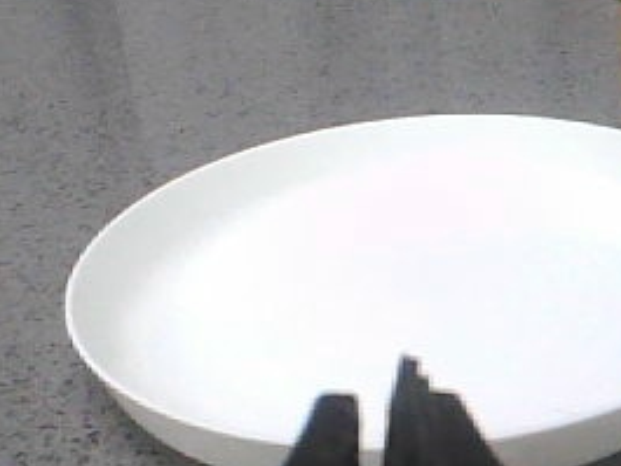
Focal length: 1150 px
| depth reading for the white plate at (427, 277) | 328 mm |
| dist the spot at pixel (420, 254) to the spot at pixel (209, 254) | 64 mm |
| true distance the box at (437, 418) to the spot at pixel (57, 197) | Not in view |
